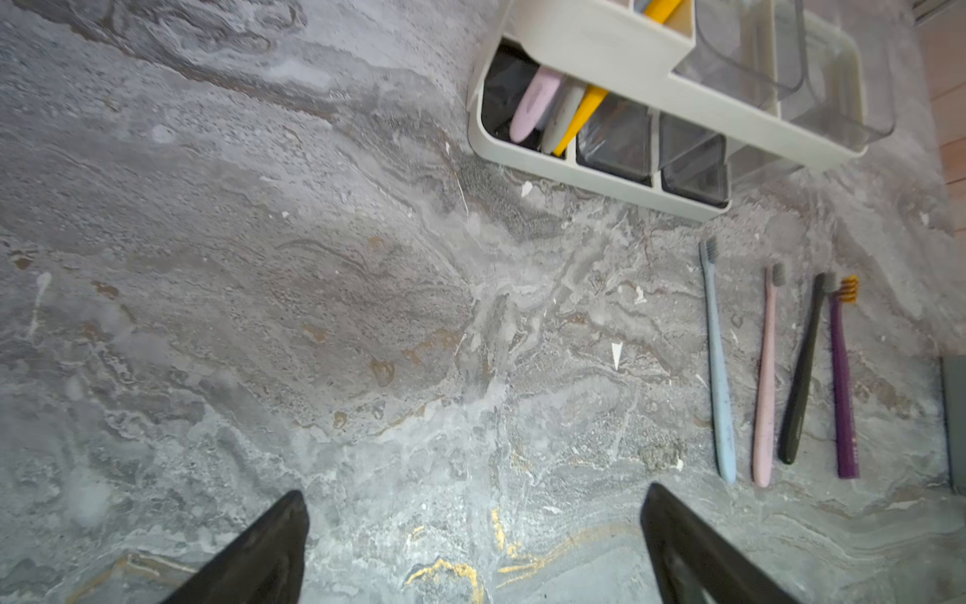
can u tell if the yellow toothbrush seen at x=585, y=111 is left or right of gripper Right.
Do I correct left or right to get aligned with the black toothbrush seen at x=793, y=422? Right.
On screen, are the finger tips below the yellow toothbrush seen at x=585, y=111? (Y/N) Y.
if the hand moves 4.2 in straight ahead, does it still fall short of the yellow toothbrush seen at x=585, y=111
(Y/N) Y.
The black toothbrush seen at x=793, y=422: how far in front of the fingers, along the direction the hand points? Roughly 15.6 cm.
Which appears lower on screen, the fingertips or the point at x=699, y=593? The point at x=699, y=593.
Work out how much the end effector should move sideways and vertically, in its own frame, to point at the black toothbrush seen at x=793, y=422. Right: 27.5 cm; down: 12.5 cm.
